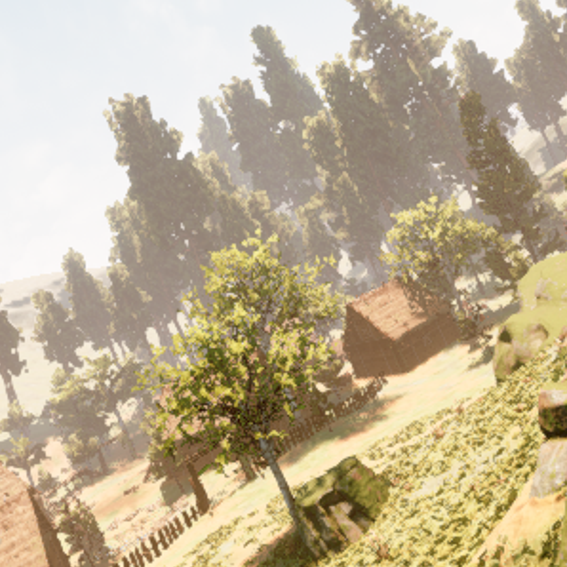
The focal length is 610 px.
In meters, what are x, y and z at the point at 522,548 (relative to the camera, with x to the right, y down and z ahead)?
(4.60, 4.99, 11.74)

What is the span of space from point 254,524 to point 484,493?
19689 millimetres

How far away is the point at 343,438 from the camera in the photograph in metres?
43.7

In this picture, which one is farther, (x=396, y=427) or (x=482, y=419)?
(x=396, y=427)

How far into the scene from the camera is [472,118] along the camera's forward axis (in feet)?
216

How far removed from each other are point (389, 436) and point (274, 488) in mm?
7932

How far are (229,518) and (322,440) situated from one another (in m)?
10.1

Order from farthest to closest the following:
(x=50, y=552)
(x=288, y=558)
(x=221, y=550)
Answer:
(x=50, y=552) → (x=221, y=550) → (x=288, y=558)

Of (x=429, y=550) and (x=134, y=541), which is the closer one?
(x=429, y=550)

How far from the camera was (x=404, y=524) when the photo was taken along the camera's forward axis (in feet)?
67.8

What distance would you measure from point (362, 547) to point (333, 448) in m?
20.6

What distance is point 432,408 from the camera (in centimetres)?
3958

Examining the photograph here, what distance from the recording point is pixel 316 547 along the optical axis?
2342cm

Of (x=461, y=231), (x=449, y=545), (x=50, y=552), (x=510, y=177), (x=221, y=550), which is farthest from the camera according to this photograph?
(x=510, y=177)

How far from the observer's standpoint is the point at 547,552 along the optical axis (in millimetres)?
11206

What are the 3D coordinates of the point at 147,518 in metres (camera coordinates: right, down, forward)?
(-11.49, 20.17, 56.44)

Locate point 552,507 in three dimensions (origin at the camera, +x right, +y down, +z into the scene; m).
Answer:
(5.24, 4.26, 11.78)

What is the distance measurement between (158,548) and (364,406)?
19576mm

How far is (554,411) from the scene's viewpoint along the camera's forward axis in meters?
12.7

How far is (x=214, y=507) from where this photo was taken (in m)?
42.3

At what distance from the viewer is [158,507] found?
57025 mm

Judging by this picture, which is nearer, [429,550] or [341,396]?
[429,550]

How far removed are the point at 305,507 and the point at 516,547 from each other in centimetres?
1256
